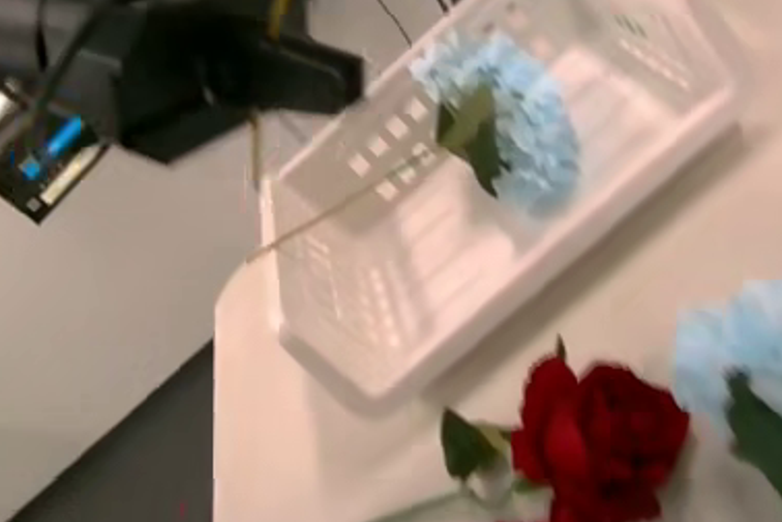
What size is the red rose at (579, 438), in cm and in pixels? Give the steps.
Physical size ≈ 7.9 cm
Edges: (521, 418), (672, 471)
Apparent size = √((672 − 521)² + (471 − 418)²) = 160 px
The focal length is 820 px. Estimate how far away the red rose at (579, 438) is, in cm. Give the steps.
Depth = focal length × physical size ÷ apparent size = 820 × 7.9 ÷ 160 = 40.5 cm
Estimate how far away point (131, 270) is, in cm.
250.7
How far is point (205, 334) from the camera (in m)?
2.68
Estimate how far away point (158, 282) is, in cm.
255.1
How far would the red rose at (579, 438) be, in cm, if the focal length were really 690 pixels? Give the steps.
Depth = focal length × physical size ÷ apparent size = 690 × 7.9 ÷ 160 = 34.1 cm
